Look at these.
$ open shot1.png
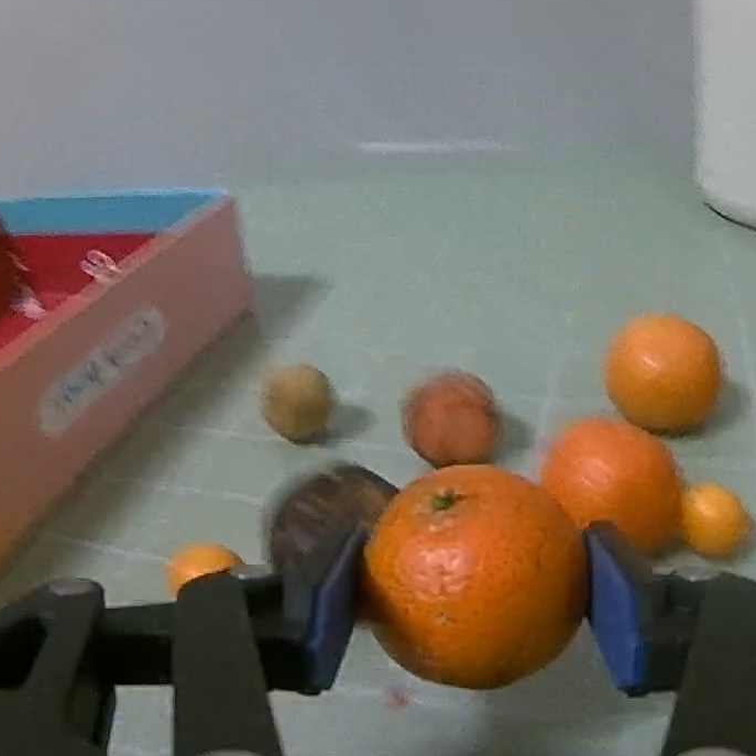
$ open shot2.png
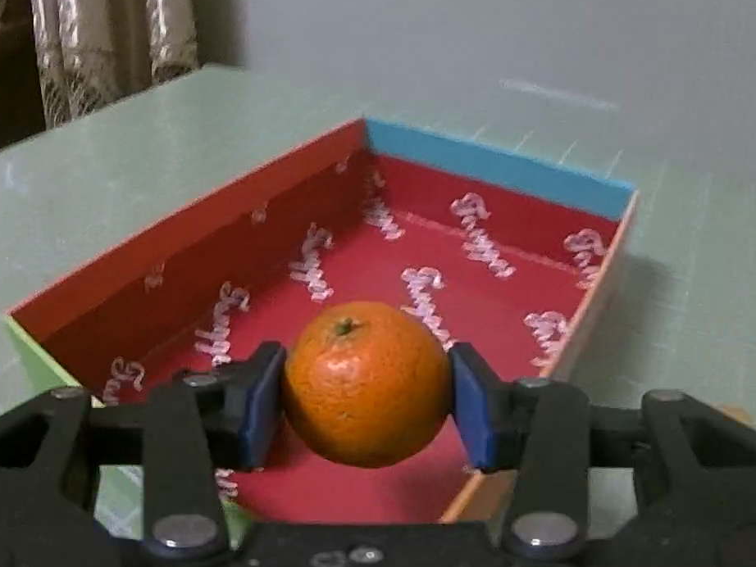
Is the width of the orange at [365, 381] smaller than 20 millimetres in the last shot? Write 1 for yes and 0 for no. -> 0
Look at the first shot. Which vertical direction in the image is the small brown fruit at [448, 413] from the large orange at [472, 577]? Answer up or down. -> up
